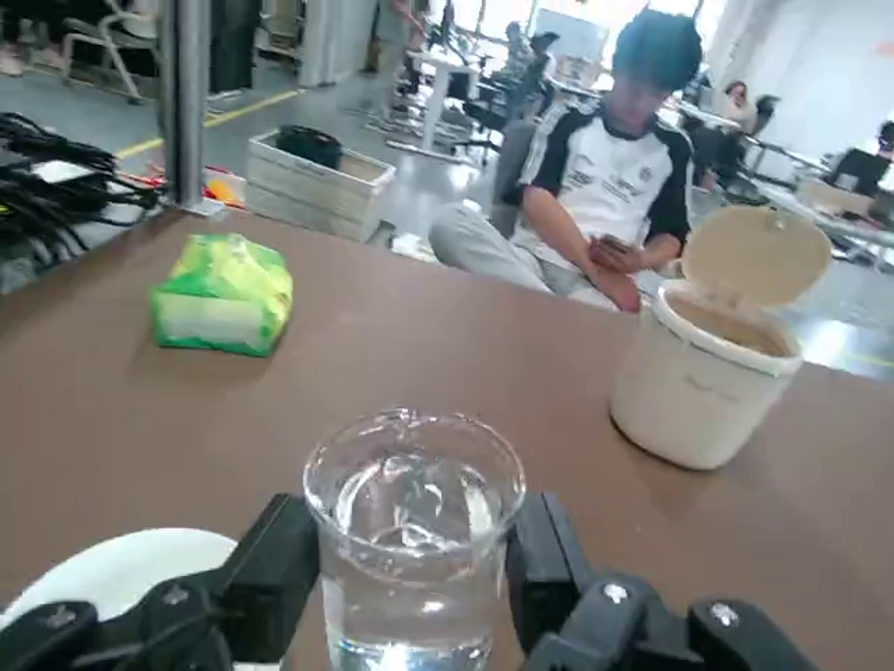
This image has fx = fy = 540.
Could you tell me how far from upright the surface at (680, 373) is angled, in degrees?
3°.
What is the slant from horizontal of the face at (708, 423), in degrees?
86°.
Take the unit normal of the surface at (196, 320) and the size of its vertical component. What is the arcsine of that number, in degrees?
2°.
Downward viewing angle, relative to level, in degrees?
31°.
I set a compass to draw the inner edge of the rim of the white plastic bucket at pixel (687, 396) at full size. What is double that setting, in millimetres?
119 mm.
